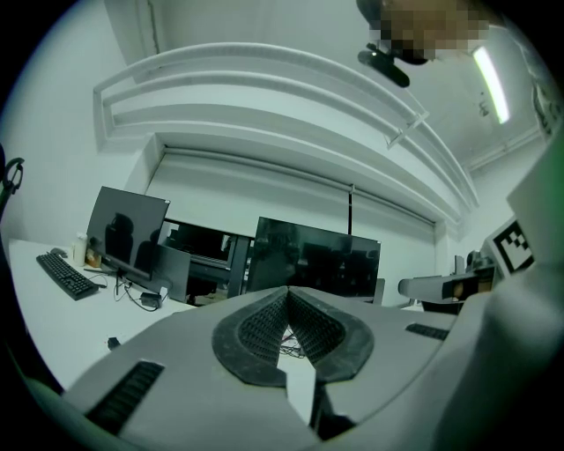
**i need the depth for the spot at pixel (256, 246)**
0.471 metres

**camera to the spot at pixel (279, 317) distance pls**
0.093 metres

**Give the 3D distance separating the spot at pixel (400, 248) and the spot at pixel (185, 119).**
2.331 metres

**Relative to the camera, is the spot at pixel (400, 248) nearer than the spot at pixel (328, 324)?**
nope

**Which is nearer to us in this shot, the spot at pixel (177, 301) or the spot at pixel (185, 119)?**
the spot at pixel (177, 301)

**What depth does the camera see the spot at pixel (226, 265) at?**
0.862 metres

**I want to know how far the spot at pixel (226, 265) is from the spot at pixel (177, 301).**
0.402 metres

